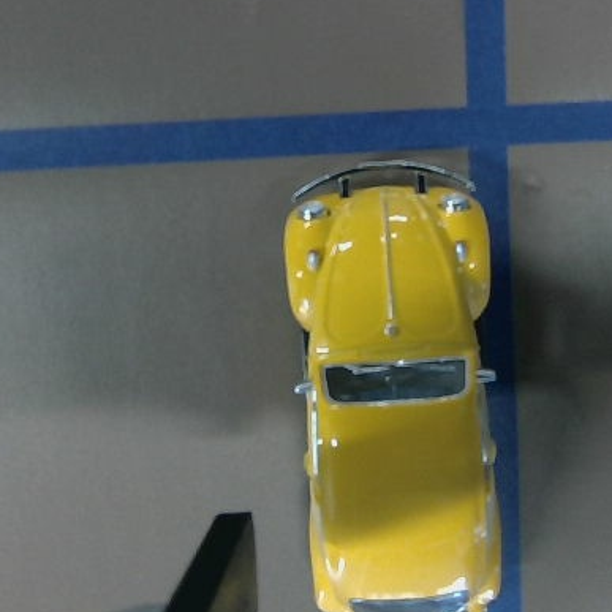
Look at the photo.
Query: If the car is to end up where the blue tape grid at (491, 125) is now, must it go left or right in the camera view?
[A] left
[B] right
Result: B
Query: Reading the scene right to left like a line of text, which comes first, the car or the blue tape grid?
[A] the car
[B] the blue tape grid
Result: B
